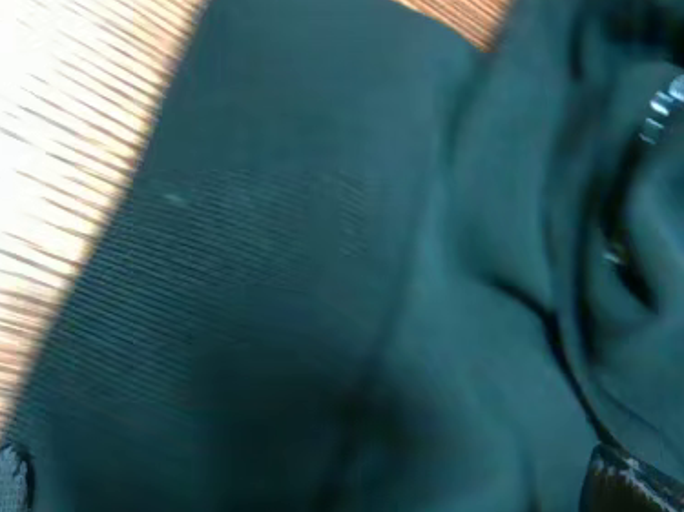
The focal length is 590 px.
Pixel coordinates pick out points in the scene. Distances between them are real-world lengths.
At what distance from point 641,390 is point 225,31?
151 millimetres

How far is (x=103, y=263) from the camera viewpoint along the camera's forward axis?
0.115 metres

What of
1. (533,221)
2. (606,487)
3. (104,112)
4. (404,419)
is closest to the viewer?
(606,487)

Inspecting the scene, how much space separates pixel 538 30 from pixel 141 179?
0.390ft

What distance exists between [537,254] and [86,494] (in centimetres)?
12.3

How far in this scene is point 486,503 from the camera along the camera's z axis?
14.8 cm

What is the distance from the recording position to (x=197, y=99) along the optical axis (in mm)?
126

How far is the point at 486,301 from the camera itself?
157 mm

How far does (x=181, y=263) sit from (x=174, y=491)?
0.154 feet

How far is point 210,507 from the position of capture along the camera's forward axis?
122mm

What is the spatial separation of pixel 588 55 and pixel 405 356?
0.104 m

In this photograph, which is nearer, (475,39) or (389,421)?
(389,421)

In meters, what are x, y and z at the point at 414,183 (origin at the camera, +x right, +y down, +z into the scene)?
(0.017, -0.018, 0.145)

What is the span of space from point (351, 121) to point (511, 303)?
6.6 cm

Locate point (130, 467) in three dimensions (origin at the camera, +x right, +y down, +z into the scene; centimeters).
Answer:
(-4.2, 4.2, 11.5)

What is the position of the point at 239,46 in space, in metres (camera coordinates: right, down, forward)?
(-0.023, -0.047, 0.131)

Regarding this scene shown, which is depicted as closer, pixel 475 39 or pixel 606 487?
pixel 606 487

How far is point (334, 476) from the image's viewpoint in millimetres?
133

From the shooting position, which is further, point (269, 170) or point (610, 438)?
point (610, 438)

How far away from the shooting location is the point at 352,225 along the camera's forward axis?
5.38 inches

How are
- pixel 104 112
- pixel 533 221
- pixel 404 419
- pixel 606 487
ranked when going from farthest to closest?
pixel 533 221
pixel 404 419
pixel 104 112
pixel 606 487

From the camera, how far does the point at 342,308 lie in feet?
0.441

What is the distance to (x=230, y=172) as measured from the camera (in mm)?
127
